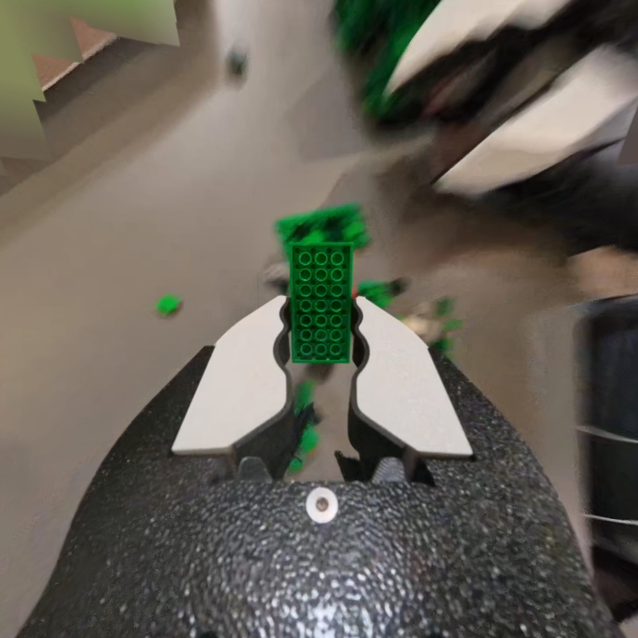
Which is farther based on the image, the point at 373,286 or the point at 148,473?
the point at 373,286

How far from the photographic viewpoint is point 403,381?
8.1 cm

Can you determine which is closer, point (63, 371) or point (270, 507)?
point (270, 507)

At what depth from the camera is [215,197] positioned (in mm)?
169

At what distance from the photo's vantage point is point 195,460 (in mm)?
60

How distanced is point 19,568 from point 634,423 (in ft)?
1.590

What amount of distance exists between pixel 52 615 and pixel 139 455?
2.5 cm

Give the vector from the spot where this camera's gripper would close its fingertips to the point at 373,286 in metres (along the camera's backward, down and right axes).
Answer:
(-0.046, -0.014, 0.039)

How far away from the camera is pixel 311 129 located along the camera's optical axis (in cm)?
20.0

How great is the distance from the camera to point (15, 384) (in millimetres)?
124

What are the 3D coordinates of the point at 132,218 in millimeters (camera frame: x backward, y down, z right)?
(-152, -57, -105)

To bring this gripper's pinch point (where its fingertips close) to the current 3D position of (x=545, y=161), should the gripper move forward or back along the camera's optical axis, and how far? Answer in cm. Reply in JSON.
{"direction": "back", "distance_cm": 3.6}

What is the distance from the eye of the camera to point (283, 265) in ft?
0.565

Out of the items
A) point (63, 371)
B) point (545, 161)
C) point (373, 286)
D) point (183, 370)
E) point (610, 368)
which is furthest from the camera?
point (610, 368)

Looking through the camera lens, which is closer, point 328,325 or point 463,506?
point 463,506

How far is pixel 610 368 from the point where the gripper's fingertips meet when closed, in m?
0.398

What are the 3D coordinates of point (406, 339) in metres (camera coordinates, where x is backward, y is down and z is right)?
(-0.098, 0.007, 0.032)

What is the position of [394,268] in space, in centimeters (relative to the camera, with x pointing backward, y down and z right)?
(-21.1, -4.0, 6.0)

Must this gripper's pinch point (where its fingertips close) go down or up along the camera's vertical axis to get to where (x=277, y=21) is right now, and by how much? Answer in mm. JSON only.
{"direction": "up", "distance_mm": 214}

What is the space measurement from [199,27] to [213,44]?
0.043ft

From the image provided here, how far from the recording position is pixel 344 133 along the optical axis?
210 millimetres

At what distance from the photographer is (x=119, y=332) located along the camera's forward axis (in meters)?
0.141

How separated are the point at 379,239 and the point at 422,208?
55 millimetres

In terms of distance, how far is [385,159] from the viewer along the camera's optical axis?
0.725 ft

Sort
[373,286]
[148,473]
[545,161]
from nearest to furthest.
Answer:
[148,473] < [545,161] < [373,286]

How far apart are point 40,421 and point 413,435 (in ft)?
0.541

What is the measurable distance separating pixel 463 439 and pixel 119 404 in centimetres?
15.5
